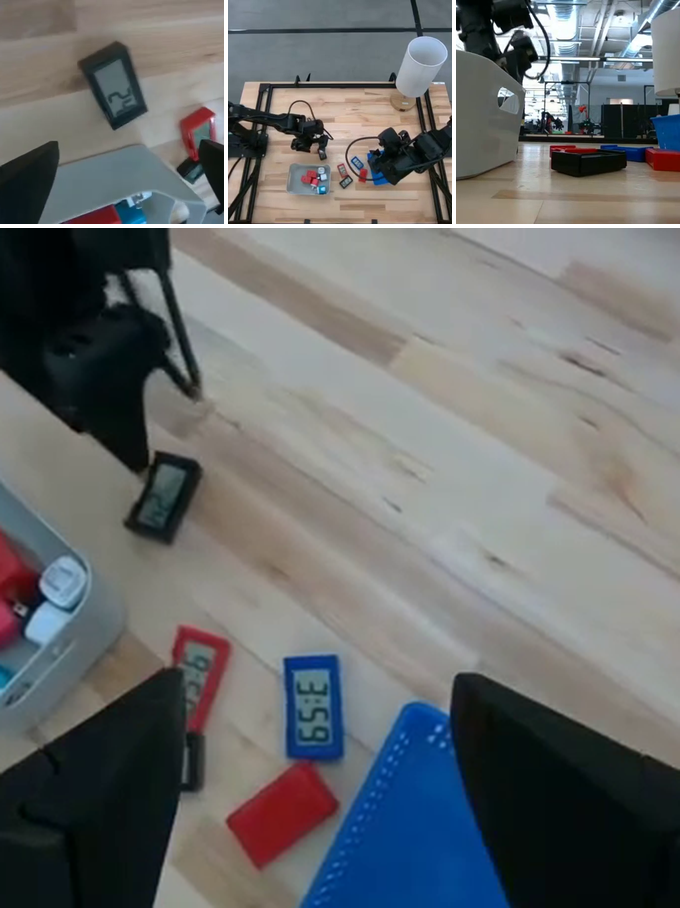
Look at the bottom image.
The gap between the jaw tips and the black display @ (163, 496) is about 15 inches.
